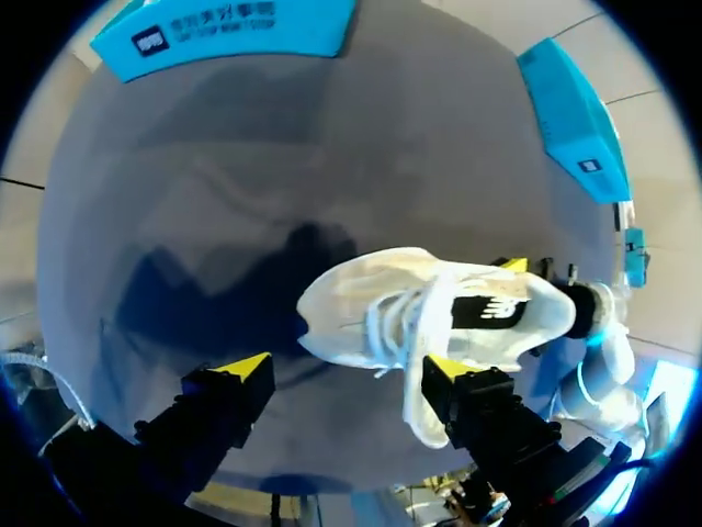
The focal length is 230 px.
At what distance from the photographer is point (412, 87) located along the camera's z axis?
225 millimetres

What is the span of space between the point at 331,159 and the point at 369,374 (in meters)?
0.234

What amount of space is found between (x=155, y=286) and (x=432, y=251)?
1.022ft

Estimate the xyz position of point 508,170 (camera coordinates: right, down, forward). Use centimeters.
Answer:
(23.6, -14.5, 26.3)

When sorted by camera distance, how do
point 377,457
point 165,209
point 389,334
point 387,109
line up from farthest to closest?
point 377,457, point 387,109, point 165,209, point 389,334

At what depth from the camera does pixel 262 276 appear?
8.35 inches

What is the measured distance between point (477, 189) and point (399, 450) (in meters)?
0.383

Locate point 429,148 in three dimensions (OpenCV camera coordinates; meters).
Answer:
(0.094, -0.141, 0.235)

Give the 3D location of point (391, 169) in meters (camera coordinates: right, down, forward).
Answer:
(0.044, -0.105, 0.228)

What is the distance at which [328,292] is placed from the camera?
172 mm

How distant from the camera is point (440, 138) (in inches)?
9.35

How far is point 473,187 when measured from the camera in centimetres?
25.1

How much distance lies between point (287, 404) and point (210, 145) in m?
0.299

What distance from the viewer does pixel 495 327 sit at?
22.7 cm

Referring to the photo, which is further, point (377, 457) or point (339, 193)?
point (377, 457)

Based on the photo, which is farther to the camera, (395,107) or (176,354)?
(395,107)

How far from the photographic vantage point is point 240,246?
0.206m

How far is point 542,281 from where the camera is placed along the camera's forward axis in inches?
7.30

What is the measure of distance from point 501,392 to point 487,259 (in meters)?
0.243

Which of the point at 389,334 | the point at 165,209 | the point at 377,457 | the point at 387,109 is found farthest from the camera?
the point at 377,457

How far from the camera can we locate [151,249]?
184 millimetres

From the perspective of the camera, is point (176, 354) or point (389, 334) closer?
point (389, 334)

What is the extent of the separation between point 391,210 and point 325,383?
0.199 m
